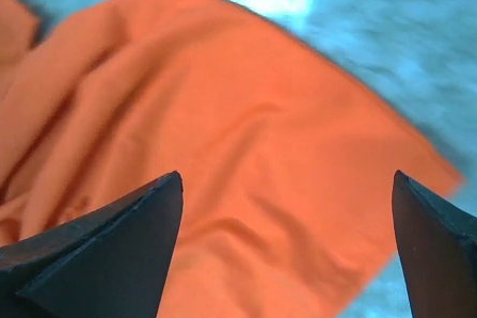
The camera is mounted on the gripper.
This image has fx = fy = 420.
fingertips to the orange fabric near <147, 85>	15.8 centimetres
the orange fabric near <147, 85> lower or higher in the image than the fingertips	higher
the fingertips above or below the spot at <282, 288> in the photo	above
